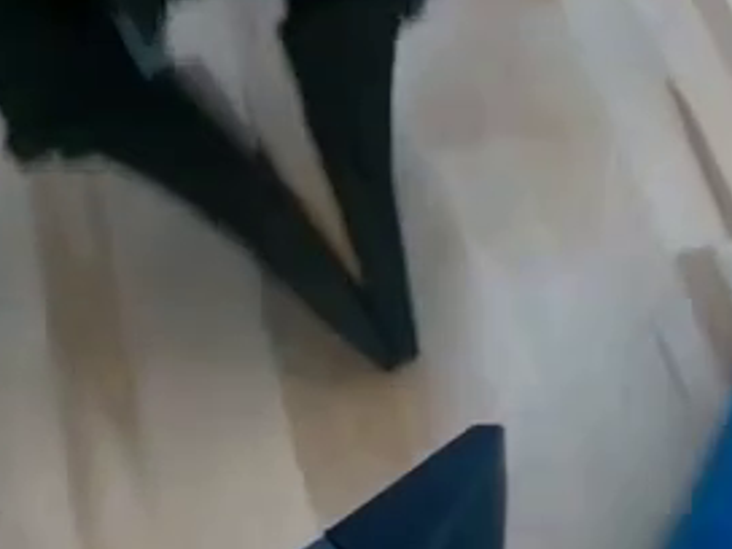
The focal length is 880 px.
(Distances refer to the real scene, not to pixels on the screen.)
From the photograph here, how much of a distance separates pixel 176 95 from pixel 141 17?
0.044ft

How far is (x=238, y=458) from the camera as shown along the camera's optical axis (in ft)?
0.60

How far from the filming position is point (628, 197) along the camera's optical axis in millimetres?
196

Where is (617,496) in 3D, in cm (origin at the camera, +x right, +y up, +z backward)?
(5.1, -4.5, -16.8)

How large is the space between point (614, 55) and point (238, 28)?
9.4 centimetres

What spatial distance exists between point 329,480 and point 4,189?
10.1 centimetres

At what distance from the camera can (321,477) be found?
180 millimetres

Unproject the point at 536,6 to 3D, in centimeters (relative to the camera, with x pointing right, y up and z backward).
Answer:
(4.4, 6.9, -22.2)

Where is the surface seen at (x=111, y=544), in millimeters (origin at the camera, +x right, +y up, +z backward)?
(-47, -52, -181)

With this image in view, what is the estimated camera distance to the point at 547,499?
0.559 feet

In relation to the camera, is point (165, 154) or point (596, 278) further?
point (596, 278)

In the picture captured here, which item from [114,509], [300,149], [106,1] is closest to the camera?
[106,1]

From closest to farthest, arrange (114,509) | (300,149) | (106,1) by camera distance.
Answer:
(106,1) < (114,509) < (300,149)

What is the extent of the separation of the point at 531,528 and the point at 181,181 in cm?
9.1

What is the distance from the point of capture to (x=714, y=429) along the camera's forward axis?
171 millimetres

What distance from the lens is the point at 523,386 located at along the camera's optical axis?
0.18 m

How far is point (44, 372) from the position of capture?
19.8 centimetres

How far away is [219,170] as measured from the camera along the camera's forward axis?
0.16 m

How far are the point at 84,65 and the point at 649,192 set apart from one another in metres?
0.12

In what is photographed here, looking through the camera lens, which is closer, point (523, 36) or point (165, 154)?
point (165, 154)

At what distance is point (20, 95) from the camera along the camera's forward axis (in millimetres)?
145

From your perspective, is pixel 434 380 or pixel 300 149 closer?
pixel 434 380

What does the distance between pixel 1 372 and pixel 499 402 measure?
10.2 centimetres
